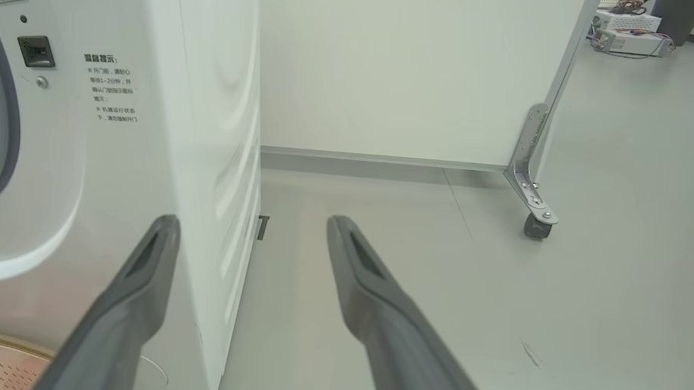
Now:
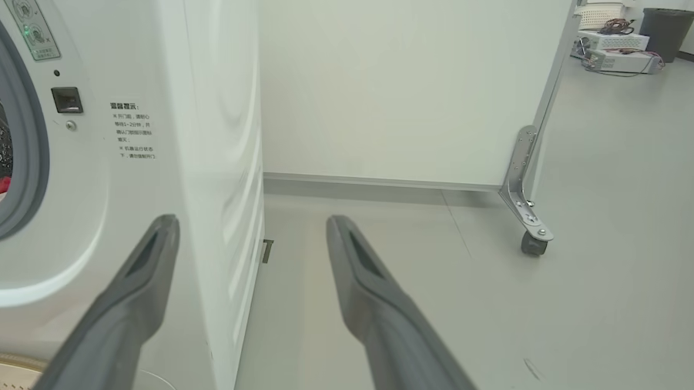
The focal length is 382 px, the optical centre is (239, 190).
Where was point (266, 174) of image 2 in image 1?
[264, 147]
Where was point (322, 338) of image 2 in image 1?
[317, 318]
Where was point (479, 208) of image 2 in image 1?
[482, 188]
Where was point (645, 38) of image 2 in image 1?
[657, 20]
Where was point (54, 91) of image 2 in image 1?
[21, 40]
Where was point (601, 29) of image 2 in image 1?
[612, 8]
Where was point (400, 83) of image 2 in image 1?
[409, 54]
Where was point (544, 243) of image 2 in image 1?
[548, 226]
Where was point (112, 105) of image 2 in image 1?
[87, 56]
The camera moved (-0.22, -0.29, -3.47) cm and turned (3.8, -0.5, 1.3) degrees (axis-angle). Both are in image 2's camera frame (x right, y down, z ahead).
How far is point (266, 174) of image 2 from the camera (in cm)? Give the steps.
Same point in image 1: (264, 147)
Lens distortion: small
Corrected for the turn = (264, 147) rotated by (-3.8, 0.5, -1.3) degrees = (267, 172)
Shift in y = 172 − 174 = -2 px, too small to triangulate
Depth ≈ 98.2 cm
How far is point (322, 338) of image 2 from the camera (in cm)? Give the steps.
Same point in image 1: (317, 318)
Lens distortion: small
Corrected for the turn = (317, 318) rotated by (-3.8, 0.5, -1.3) degrees = (326, 345)
Shift in y = 345 − 338 = 7 px, too small to triangulate
Depth ≈ 62.8 cm
